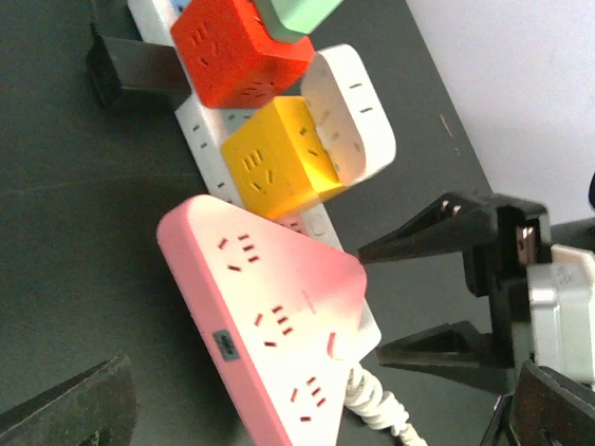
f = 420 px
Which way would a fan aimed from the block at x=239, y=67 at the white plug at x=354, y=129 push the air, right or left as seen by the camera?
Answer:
Right
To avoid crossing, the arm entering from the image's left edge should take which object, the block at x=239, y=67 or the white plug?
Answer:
The block
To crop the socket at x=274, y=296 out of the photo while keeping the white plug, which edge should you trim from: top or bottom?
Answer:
Bottom
